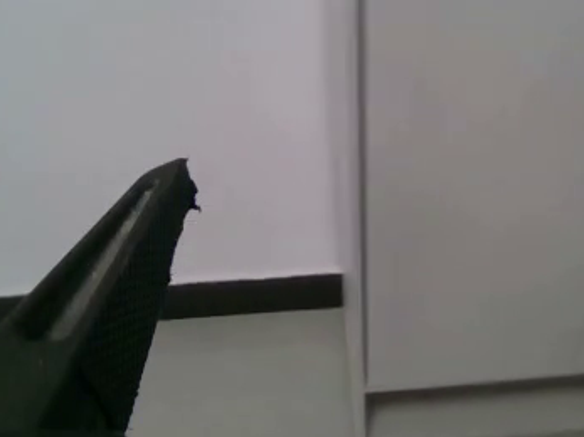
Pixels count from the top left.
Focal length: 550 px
Q: From where this photo was taken, how far away is the spot at <322, 212> in mm? Number only.
A: 651
Q: From the spot at <519, 177>, how far is the spot at <520, 436> in mm? Number only.
A: 362
Q: Which one is closer to the lens, the spot at <177, 120> or the spot at <453, 155>, in this image?
A: spot at <453, 155>
Q: distance the spot at <73, 224> and the spot at <322, 212>
Use mm. Number only.
A: 288
Q: What's the camera's distance to the spot at <520, 436> in mm? Number only.
A: 583
Q: How far off is the spot at <187, 105> from whoever took this picture in mm? Number only.
A: 573
